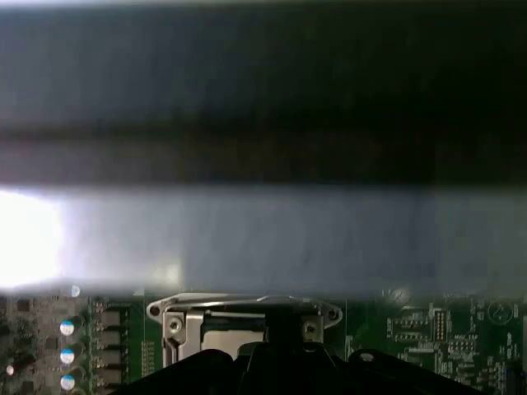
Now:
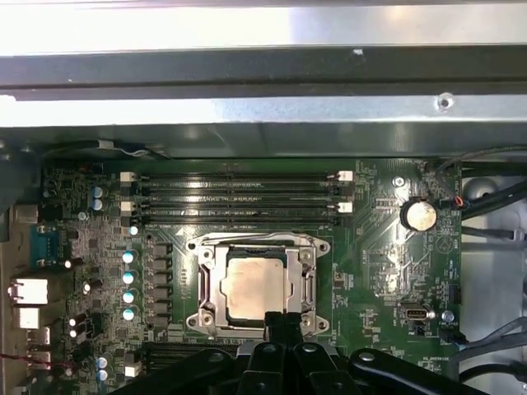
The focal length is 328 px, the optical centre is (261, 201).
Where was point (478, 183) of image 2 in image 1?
out of view
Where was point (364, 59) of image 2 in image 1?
moved
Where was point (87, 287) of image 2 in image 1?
[10, 370]
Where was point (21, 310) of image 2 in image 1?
out of view
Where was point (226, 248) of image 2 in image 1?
[200, 317]
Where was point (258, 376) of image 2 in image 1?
on the gripper
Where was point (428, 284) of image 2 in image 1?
[477, 365]
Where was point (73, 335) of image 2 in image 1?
out of view
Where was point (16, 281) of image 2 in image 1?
out of view
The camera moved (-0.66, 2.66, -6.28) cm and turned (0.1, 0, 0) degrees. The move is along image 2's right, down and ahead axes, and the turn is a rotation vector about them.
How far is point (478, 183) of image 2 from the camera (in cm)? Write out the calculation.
Match in image 1: out of view, so can't triangulate
Estimated depth ~ 24.0 cm
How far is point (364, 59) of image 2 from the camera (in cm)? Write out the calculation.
Match in image 1: it moved, so can't triangulate
Estimated depth ~ 8.1 cm
